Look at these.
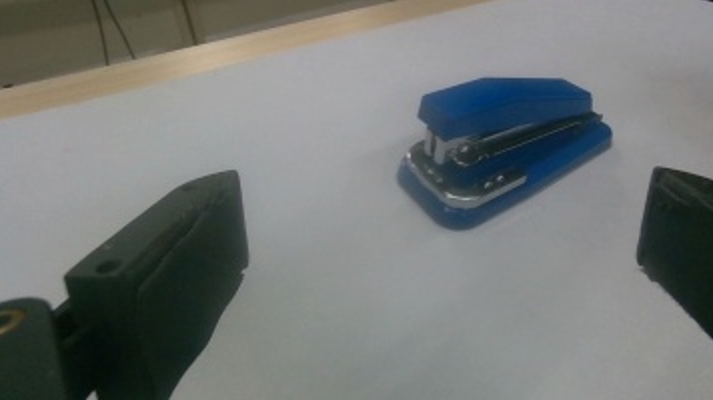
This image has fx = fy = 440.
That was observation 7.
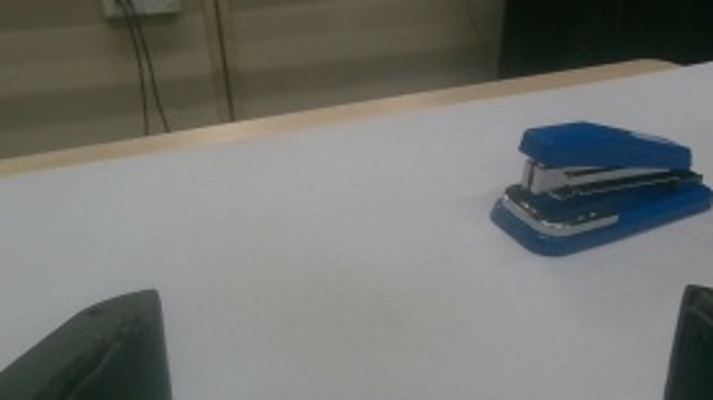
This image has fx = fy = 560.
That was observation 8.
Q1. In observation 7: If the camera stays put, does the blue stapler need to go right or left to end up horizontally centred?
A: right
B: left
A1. B: left

